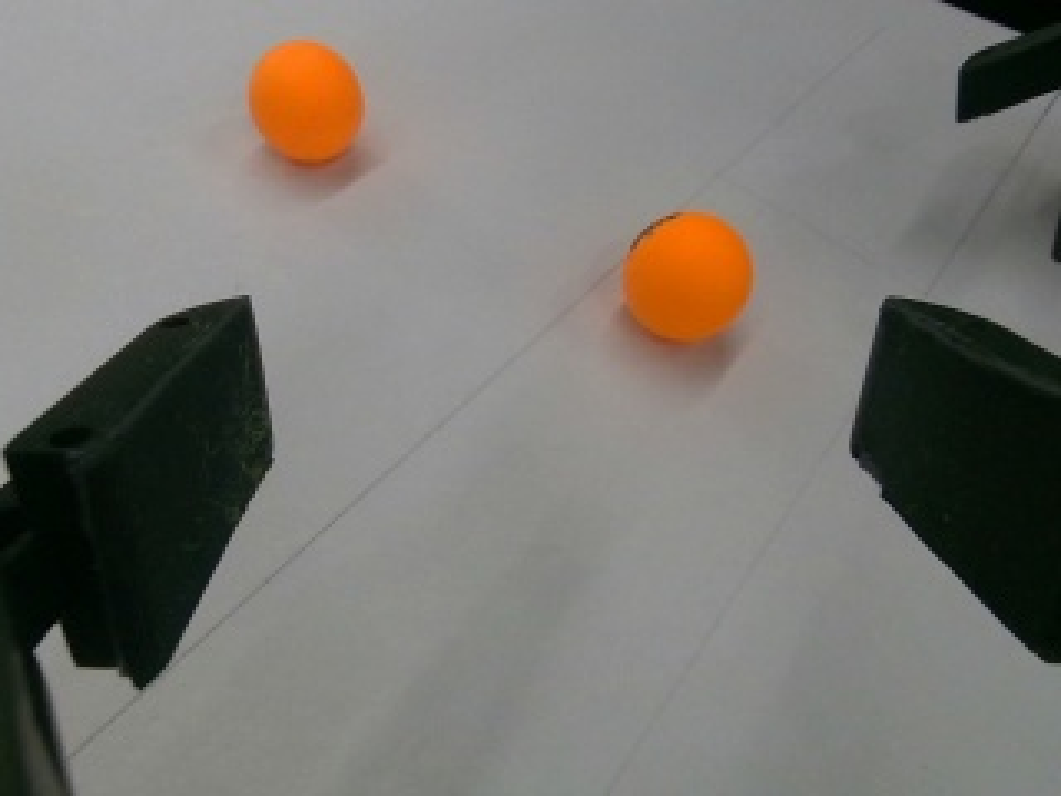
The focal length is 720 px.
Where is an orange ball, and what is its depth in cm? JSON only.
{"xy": [303, 87], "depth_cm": 24.2}
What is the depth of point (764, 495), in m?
0.208
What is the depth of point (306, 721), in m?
0.159
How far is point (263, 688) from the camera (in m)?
0.162
